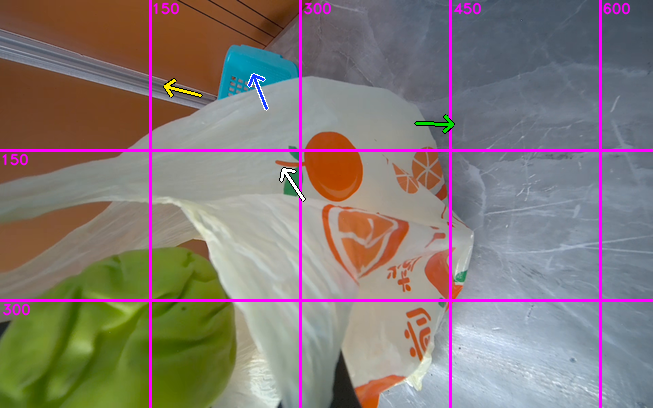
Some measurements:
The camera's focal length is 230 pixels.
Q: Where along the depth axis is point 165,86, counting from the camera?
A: 70.6cm
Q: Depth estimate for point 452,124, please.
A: 27.2cm
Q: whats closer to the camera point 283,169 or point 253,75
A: point 283,169
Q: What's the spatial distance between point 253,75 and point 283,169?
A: 43.6cm
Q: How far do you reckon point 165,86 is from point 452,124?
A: 80.6cm
